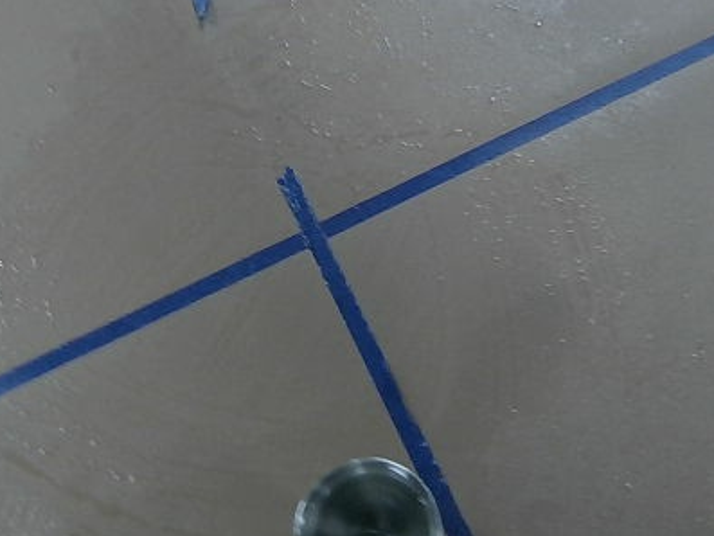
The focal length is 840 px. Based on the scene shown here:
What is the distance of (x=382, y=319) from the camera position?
1.368ft

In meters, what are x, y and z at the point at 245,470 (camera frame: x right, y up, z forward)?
(-0.052, -0.095, 0.402)

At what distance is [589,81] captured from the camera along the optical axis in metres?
0.444

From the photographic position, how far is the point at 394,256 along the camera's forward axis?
426mm

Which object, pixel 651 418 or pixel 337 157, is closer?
pixel 651 418

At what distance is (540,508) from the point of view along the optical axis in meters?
0.379

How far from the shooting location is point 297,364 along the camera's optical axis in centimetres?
41.5

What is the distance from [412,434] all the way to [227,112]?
8.01 inches

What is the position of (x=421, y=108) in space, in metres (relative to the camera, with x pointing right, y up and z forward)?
(0.035, 0.087, 0.452)

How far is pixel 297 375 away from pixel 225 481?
0.194 ft

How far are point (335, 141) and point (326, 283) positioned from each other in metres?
0.080

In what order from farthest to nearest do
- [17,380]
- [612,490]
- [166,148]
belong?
[166,148] → [17,380] → [612,490]

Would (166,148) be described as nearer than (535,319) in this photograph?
No

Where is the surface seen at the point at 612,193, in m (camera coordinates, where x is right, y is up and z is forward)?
(0.132, 0.038, 0.422)

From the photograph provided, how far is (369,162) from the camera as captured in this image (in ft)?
1.462

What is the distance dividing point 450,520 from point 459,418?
0.046 metres

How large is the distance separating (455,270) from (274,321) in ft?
0.310

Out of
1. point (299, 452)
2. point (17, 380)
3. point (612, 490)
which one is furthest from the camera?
point (17, 380)

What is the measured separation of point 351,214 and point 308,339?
0.226 feet

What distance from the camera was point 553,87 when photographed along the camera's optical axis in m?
0.445

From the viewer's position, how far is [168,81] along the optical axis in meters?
0.477

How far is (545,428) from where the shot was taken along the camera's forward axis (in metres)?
0.389

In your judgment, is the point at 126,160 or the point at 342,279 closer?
the point at 342,279
